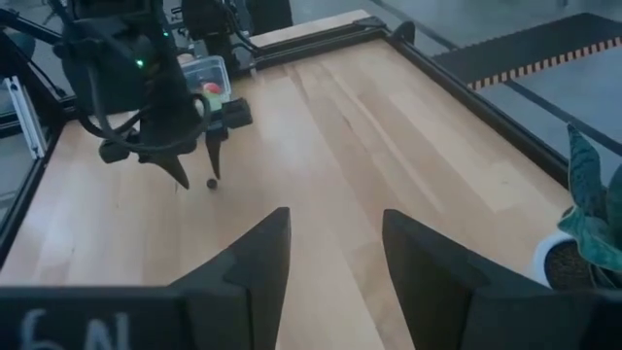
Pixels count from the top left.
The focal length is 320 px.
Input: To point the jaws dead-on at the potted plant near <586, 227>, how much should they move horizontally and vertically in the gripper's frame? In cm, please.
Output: right 11, down 2
